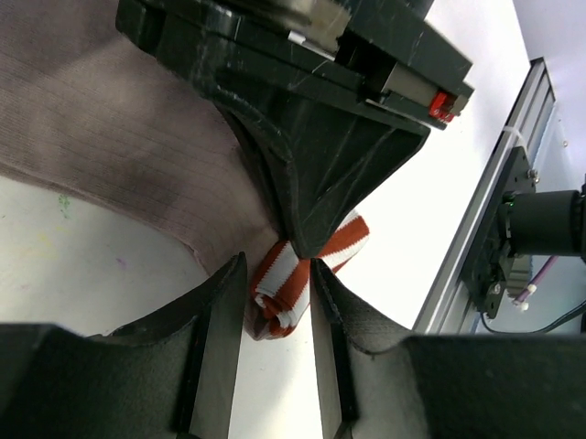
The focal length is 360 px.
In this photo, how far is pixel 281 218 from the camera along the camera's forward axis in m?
0.165

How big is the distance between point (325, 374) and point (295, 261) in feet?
0.266

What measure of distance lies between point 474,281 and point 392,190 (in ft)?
0.425

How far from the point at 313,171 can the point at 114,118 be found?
0.081 m

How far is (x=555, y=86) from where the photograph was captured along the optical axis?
1.696 feet

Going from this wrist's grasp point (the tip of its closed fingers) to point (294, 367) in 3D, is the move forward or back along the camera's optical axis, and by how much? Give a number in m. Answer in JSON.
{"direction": "forward", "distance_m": 0.043}

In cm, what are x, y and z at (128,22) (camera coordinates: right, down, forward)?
(-4.3, -5.3, 9.4)

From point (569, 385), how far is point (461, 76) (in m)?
0.105

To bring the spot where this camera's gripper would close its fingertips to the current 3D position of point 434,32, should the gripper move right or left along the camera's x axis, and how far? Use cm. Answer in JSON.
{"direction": "right", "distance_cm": 4.3}

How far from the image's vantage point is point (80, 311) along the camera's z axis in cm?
12.9

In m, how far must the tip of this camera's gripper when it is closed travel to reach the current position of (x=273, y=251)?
0.022

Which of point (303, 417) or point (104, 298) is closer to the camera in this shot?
point (104, 298)

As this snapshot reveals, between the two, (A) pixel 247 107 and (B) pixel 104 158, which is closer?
(A) pixel 247 107

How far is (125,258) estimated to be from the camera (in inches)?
5.50

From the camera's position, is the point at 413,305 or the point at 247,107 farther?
the point at 413,305

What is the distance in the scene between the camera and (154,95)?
148 millimetres

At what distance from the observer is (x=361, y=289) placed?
23.1 cm

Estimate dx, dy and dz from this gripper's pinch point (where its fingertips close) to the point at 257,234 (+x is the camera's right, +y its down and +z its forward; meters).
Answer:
(-0.011, -0.011, 0.027)

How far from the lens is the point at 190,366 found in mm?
72

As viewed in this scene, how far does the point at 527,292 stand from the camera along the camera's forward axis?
40.5 cm

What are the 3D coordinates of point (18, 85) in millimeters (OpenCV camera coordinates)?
(-92, -46, 119)

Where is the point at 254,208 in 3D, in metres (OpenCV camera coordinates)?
(-0.019, -0.006, 0.178)

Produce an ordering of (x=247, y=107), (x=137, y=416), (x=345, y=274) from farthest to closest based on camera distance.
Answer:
1. (x=345, y=274)
2. (x=247, y=107)
3. (x=137, y=416)

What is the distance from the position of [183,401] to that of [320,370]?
0.044 m

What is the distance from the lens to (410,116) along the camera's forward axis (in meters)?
0.116

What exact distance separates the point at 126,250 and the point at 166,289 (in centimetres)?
2.3

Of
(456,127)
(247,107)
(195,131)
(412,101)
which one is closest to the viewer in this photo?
(247,107)
